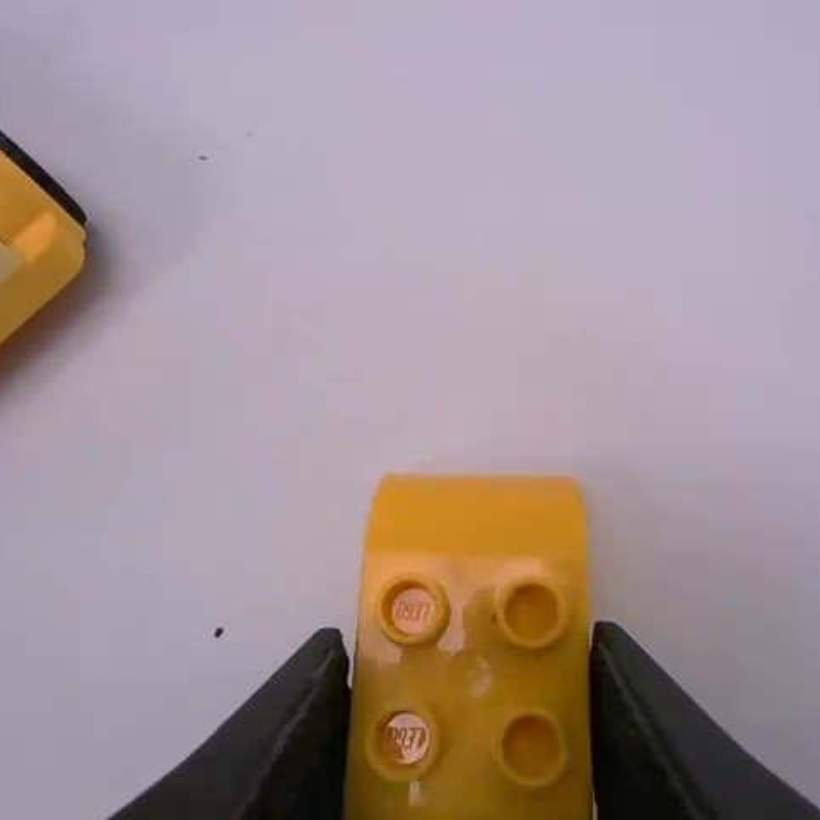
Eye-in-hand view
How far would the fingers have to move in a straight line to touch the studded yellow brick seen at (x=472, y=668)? 0.9 centimetres.
